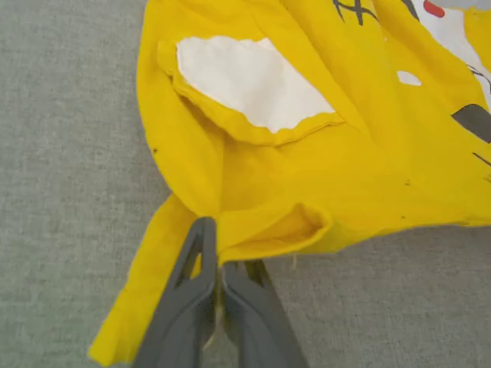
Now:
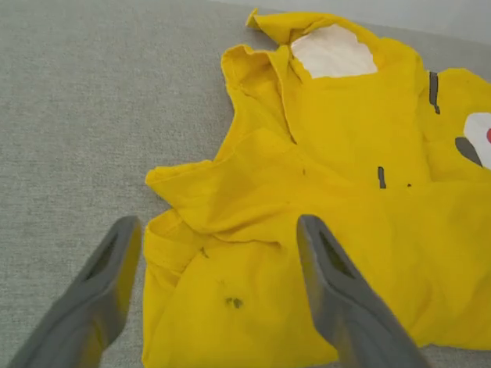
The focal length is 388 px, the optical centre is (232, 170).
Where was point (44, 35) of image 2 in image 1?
out of view
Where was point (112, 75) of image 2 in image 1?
[94, 21]
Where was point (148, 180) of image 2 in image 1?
moved
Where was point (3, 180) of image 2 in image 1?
out of view
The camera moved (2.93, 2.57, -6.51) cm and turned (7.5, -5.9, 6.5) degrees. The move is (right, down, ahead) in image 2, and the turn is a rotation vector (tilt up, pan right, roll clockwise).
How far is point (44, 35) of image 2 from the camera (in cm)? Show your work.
Same point in image 1: out of view, so can't triangulate
Depth by eye: about 30.2 cm
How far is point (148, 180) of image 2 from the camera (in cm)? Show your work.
Same point in image 1: it moved, so can't triangulate
Depth by eye: about 19.9 cm
